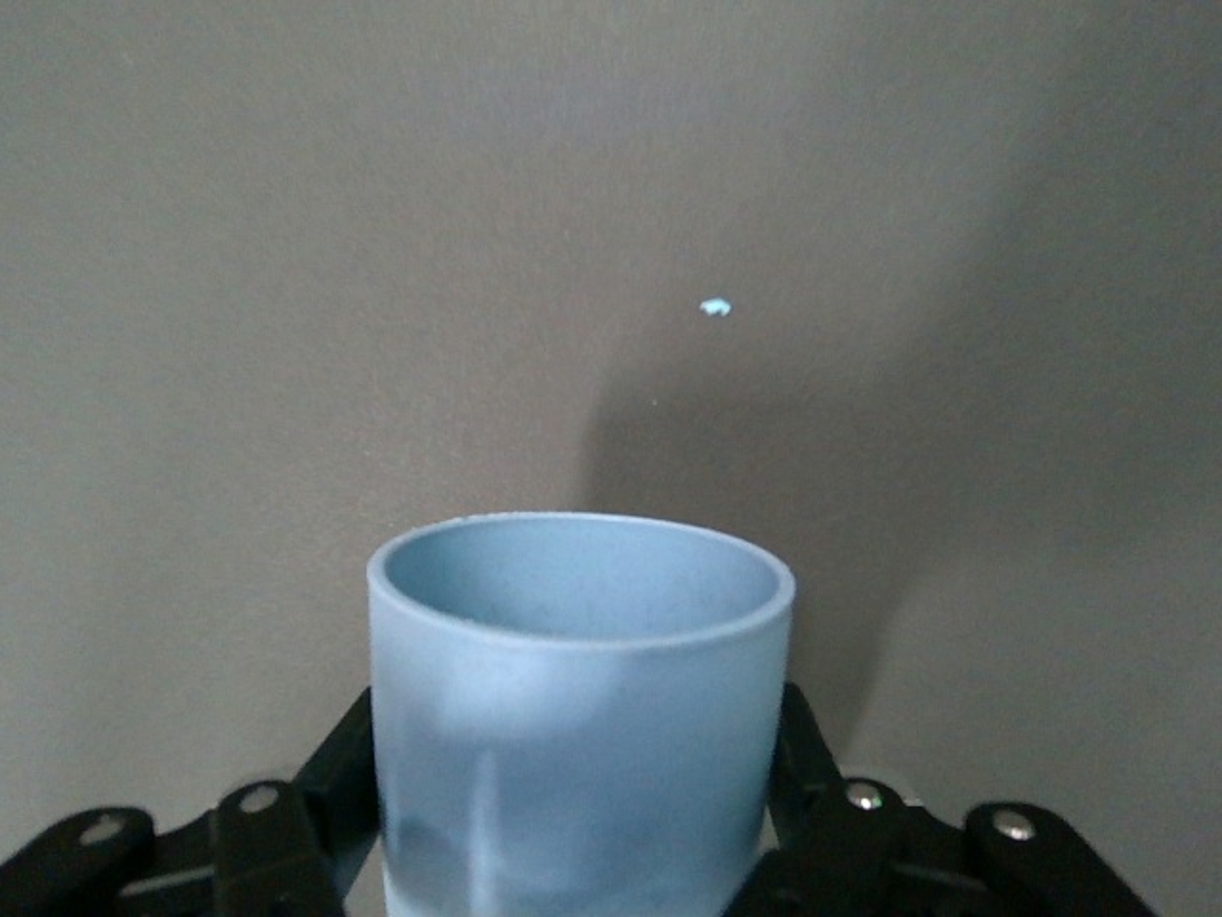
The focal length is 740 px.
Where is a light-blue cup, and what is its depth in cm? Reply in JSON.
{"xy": [579, 667], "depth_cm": 9.9}
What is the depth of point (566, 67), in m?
0.183
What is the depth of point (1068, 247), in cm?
17.9
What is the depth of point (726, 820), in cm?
11.5
